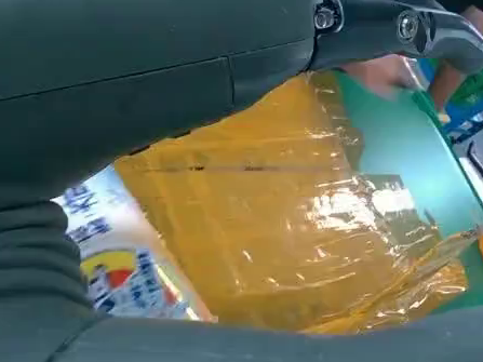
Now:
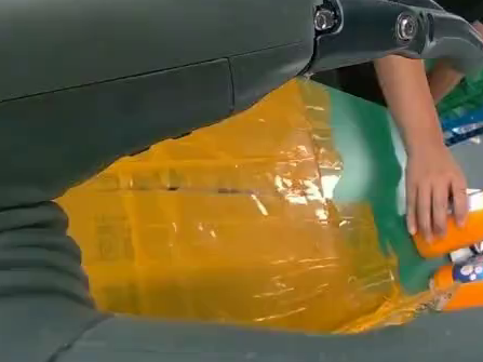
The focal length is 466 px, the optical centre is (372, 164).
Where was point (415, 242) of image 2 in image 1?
hidden
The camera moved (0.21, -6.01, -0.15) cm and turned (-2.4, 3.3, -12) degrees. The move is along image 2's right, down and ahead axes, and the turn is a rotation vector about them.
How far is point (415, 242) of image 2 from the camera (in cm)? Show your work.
Match in image 1: hidden, so can't triangulate
Estimated depth ≈ 70.2 cm
